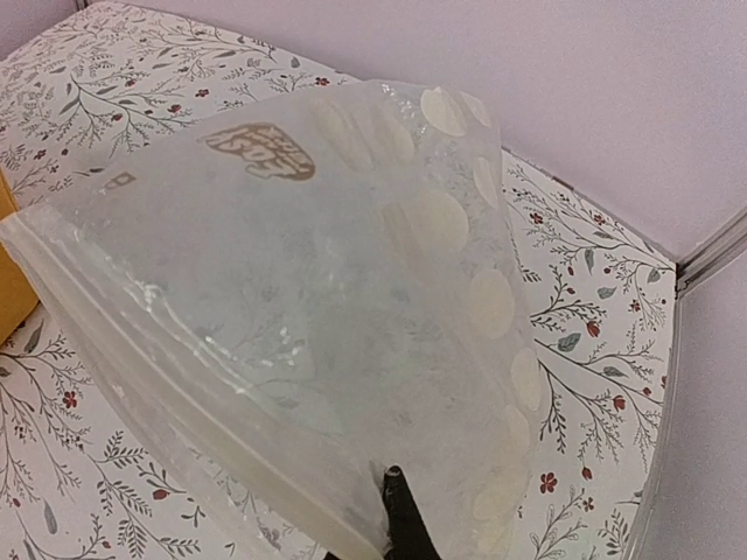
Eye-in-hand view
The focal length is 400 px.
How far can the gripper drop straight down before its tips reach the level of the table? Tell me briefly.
To bring its tips level with the table, the hand must descend 17.2 cm.

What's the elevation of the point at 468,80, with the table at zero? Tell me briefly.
The point at 468,80 is 5.0 cm above the table.

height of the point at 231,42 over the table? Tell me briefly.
Measured up from the table, the point at 231,42 is at 0.0 cm.

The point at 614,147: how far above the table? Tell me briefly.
Relative to the table, the height of the point at 614,147 is 6.7 cm.

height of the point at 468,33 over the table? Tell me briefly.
Relative to the table, the height of the point at 468,33 is 10.6 cm.

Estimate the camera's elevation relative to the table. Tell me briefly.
The lens's height over the table is 27.7 cm.

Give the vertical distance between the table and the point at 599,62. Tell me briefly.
The point at 599,62 is 14.5 cm above the table.

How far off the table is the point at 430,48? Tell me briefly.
The point at 430,48 is 6.9 cm above the table.

